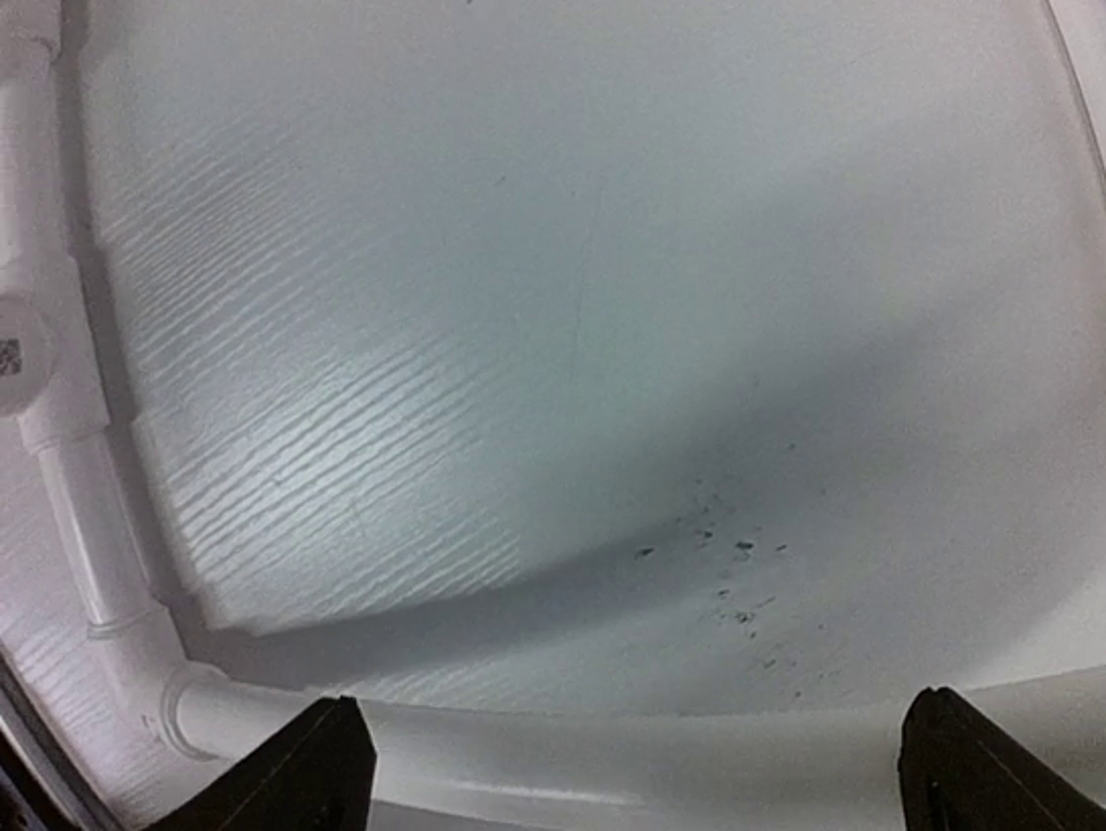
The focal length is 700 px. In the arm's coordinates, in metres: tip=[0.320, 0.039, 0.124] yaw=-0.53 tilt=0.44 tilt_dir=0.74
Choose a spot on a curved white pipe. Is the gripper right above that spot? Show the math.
Curved white pipe: at (667, 759)
Spot straight below the gripper: (583, 528)
Gap right in the picture ≈ 0.007 m
Gap up in the picture ≈ -0.019 m
Picture right, in the arm's axes = (cos(yaw), sin(yaw)) = (cos(-0.53), sin(-0.53)) = (0.863, -0.506)
Picture up, in the arm's axes = (-sin(yaw), cos(yaw)) = (0.506, 0.863)
Move = gap right × picture right + gap up × picture up = 0.007 × (0.863, -0.506) + (-0.019) × (0.506, 0.863) = (-0.004, -0.020) m
Target = tip + move = (0.320, 0.039) + (-0.004, -0.020) = (0.316, 0.019) m
Distance to move = √((-0.004)² + (-0.020)²) = 0.02040 m
Lined up (within 0.02 m)? 0.02040 ≥ 0.02, so no
